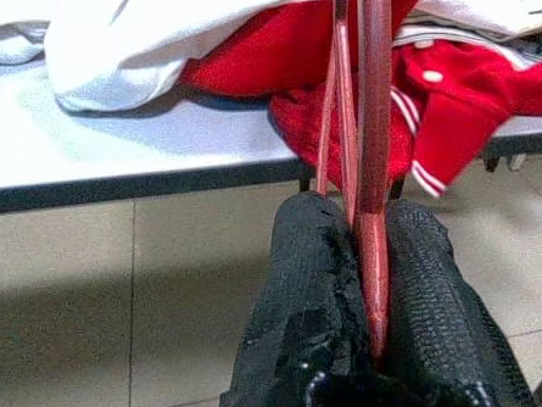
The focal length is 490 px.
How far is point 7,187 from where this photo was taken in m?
0.243

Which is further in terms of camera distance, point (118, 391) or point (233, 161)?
point (118, 391)

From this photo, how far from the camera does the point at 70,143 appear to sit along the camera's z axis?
0.876 ft

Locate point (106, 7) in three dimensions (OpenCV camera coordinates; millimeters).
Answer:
(-89, -106, 269)

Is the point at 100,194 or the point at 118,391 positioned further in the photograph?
the point at 118,391

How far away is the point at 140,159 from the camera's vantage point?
260mm

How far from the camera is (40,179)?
9.76 inches

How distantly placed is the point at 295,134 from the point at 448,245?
19.5 cm

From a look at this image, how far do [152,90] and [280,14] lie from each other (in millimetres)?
79

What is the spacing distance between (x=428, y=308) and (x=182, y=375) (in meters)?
0.907

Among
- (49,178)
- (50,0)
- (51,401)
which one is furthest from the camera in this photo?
(51,401)

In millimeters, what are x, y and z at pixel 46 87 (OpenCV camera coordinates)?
(-134, -70, 304)

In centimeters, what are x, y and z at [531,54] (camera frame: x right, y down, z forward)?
(18.1, -10.3, 31.9)

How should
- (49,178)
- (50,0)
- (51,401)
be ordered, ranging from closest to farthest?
(49,178), (50,0), (51,401)

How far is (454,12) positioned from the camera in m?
0.293

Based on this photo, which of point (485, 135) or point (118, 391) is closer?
point (485, 135)

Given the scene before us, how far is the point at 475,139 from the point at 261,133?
0.122m

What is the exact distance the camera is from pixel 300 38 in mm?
258

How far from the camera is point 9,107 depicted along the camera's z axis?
0.287 meters

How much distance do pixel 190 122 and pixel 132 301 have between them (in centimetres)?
76.9

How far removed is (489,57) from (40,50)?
283 mm

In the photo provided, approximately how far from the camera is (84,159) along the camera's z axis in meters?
0.259

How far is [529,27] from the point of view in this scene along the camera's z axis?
306 mm
